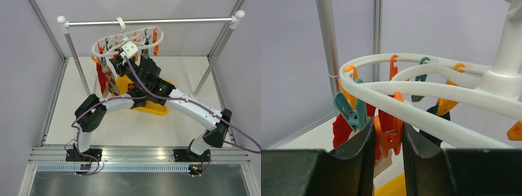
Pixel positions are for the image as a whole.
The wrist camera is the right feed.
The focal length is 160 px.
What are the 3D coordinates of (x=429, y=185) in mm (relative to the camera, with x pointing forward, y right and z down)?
(53, 13, 29)

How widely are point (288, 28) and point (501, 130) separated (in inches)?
30.81

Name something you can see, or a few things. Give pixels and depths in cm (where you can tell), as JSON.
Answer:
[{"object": "inner ring", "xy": [432, 87]}, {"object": "teal peg", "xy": [348, 112], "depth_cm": 17.0}, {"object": "red sock", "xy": [342, 130], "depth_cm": 20.2}]

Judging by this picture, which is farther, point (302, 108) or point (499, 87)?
point (302, 108)

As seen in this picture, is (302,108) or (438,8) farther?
(302,108)

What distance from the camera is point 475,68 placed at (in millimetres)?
172

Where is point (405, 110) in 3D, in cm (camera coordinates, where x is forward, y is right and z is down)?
(10.5, 1.0, 0.8)

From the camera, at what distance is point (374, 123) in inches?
5.06

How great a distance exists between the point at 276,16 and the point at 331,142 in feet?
1.488

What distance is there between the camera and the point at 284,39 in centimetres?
50.0

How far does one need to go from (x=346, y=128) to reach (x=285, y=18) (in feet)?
1.534

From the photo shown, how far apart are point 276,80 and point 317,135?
0.833ft

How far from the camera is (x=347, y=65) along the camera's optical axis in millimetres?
175

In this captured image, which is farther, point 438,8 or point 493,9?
point 438,8

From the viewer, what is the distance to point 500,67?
0.354 ft

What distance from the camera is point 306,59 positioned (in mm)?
584

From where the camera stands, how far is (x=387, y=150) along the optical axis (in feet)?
0.448

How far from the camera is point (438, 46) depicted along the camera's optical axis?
22.99 inches
